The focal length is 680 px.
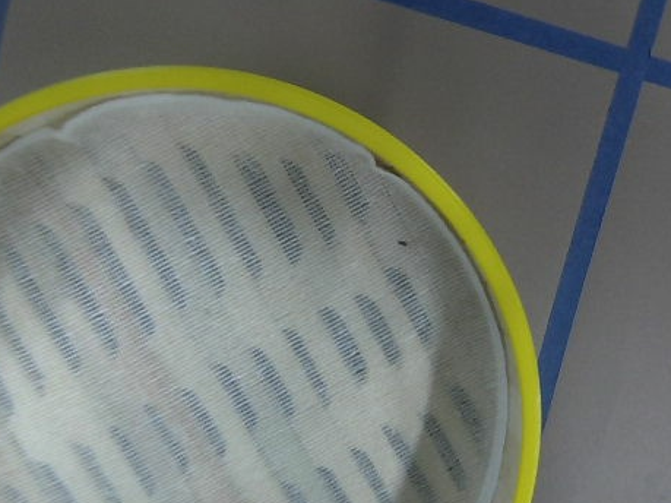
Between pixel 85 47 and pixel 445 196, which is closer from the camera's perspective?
pixel 445 196

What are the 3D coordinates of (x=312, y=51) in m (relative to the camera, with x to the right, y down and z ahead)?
(-0.008, -0.073, 0.250)

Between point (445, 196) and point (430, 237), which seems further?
point (430, 237)

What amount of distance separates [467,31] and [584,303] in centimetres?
11.3

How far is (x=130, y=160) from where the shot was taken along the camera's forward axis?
0.752ft

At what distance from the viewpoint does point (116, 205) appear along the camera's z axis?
0.23m

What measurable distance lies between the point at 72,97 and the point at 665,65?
0.21 metres

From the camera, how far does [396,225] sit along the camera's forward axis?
22.9 cm

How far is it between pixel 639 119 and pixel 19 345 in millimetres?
238

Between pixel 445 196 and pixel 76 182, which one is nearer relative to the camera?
pixel 445 196

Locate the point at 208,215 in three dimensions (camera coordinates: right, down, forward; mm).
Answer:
(-43, -12, 233)

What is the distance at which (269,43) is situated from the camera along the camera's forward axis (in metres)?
0.25

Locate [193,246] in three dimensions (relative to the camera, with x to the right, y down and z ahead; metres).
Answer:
(-0.048, -0.002, 0.235)

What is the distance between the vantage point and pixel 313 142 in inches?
8.80

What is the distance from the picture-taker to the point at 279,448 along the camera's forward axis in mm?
239

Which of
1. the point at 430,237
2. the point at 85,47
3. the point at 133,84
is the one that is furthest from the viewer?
the point at 85,47

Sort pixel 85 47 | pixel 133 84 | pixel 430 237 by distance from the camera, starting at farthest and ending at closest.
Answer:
pixel 85 47, pixel 430 237, pixel 133 84

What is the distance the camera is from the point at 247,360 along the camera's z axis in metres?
0.24

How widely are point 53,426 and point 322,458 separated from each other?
93 mm

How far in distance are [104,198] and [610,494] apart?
0.22 meters

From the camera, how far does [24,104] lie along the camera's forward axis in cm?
20.8

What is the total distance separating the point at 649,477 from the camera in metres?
0.26

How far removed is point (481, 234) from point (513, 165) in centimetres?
5.6
